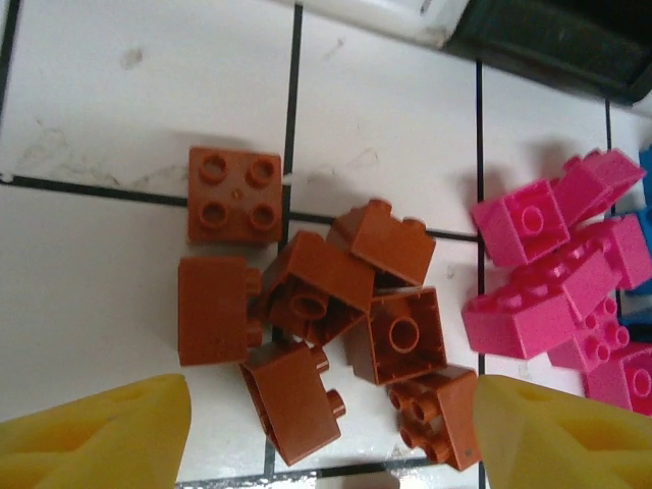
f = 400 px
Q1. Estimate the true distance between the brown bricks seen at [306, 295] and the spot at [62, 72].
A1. approx. 11.5 cm

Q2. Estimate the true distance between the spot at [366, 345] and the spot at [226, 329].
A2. approx. 5.3 cm

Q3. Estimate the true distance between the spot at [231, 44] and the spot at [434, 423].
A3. approx. 16.9 cm

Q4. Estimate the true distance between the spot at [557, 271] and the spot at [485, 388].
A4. approx. 11.4 cm

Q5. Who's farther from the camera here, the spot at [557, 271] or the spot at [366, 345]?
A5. the spot at [557, 271]

